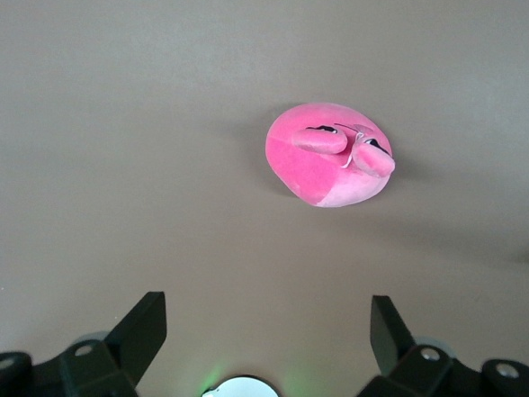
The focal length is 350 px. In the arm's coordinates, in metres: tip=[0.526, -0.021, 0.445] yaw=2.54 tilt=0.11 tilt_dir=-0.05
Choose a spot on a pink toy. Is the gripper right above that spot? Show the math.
Pink toy: at (328, 153)
Going straight down, the gripper lands at: (305, 195)
Gap right in the picture ≈ 0.031 m
Gap up in the picture ≈ 0.061 m
Picture right, in the arm's axes = (cos(yaw), sin(yaw)) = (cos(2.54), sin(2.54)) = (-0.824, 0.566)
Picture up, in the arm's axes = (-sin(yaw), cos(yaw)) = (-0.566, -0.824)
Move = gap right * picture right + gap up * picture up = 0.031 * (-0.824, 0.566) + 0.061 * (-0.566, -0.824) = (-0.060, -0.033) m
New position = tip + move = (0.526, -0.021) + (-0.060, -0.033) = (0.466, -0.054) m
Length of the move = sqrt((-0.060)^2 + (-0.033)^2) = 0.068 m
Lined up (within 0.02 m)? 0.068 >= 0.02, so no
